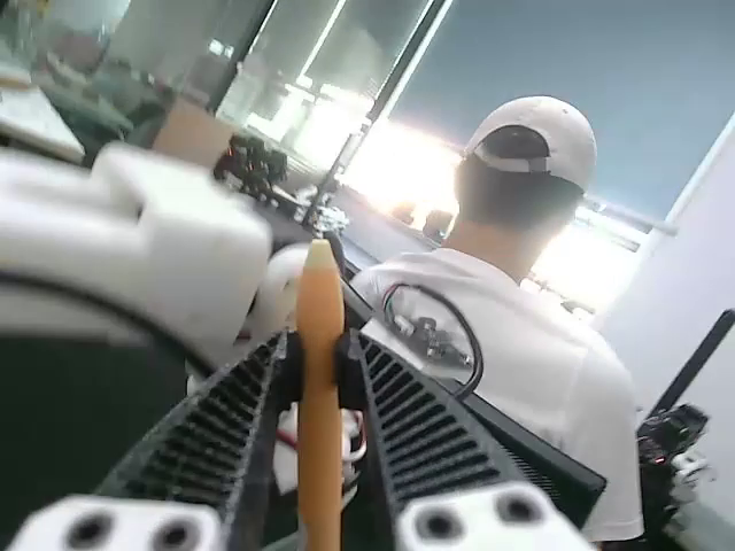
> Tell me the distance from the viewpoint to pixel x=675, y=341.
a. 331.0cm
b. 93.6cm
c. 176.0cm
c. 176.0cm
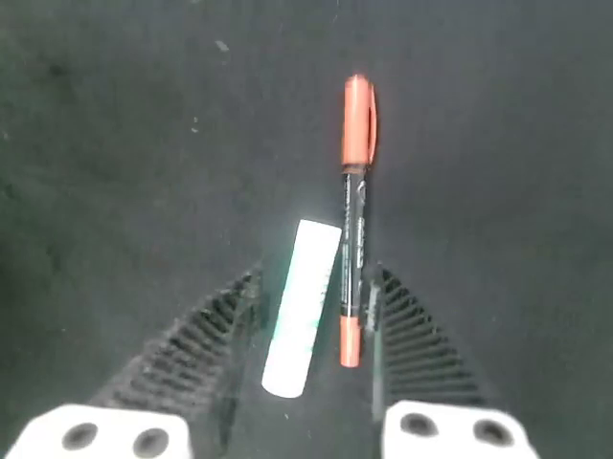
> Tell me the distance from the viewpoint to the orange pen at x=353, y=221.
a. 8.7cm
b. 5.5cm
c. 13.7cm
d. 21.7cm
d. 21.7cm
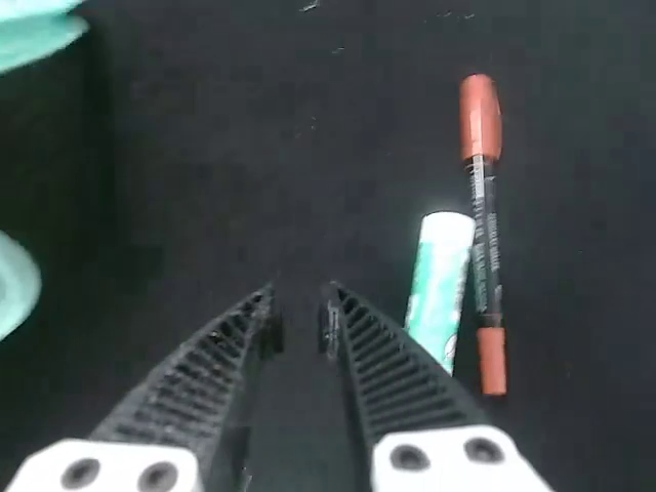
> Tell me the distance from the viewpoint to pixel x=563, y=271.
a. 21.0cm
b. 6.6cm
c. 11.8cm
a. 21.0cm
